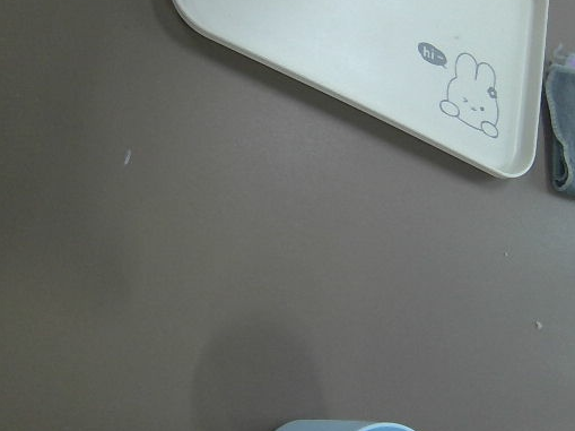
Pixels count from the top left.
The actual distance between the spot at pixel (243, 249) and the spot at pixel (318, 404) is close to 103 millimeters.
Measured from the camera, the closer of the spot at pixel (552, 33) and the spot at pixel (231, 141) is the spot at pixel (231, 141).
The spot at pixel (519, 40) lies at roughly 460 millimeters from the camera.
